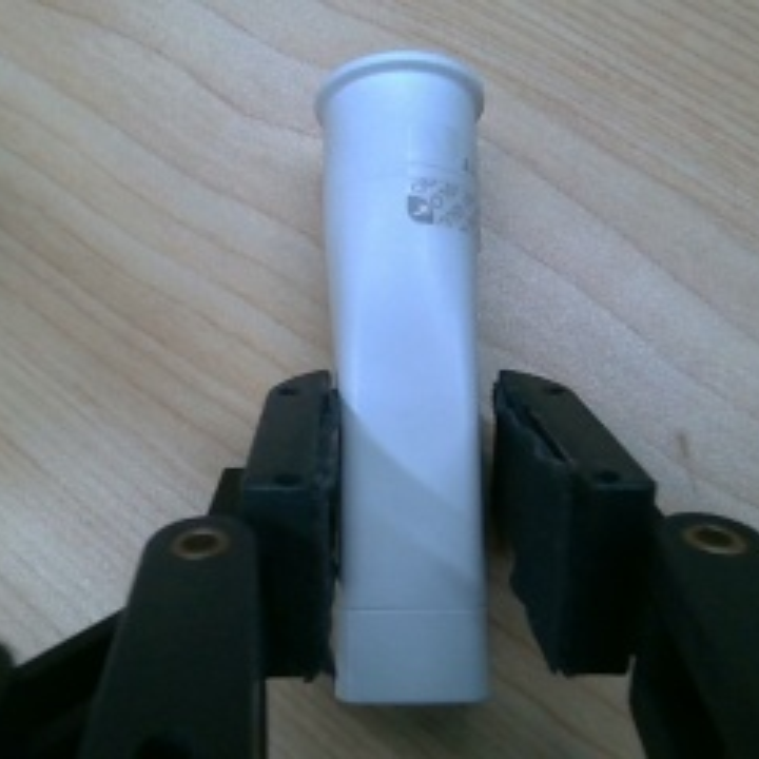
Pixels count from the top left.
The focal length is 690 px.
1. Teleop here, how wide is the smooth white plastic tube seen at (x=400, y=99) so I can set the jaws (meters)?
Somewhere near 0.018 meters.
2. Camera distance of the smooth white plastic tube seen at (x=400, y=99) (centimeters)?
Its depth is about 9.8 centimeters.
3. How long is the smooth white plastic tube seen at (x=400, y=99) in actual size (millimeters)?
Roughly 85 millimeters.
